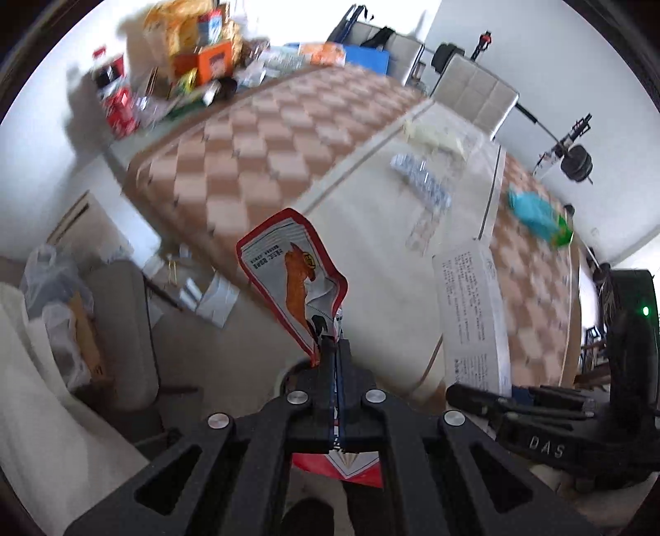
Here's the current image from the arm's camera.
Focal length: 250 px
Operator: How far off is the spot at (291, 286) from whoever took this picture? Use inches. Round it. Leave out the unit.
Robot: 5
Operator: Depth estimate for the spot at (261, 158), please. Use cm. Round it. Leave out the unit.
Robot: 35
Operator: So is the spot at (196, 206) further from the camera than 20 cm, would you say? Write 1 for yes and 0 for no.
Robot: 1
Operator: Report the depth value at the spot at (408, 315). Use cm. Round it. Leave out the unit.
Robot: 31
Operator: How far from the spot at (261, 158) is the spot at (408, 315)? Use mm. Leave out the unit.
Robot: 318
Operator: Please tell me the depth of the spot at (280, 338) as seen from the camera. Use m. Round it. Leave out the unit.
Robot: 1.07
